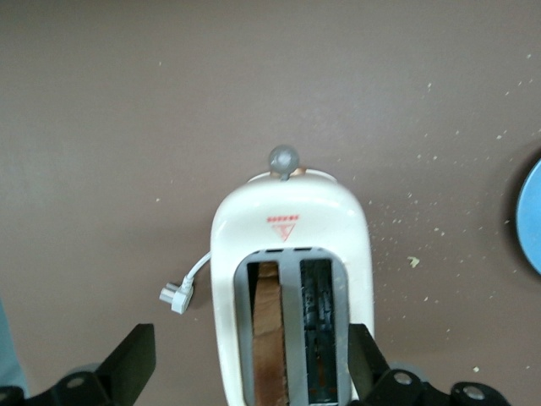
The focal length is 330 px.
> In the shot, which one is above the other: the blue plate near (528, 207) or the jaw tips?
The blue plate near (528, 207)
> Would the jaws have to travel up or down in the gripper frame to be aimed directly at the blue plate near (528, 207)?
Up
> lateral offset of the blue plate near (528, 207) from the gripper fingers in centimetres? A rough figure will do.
Right 31 cm
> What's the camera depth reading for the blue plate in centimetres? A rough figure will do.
38 cm
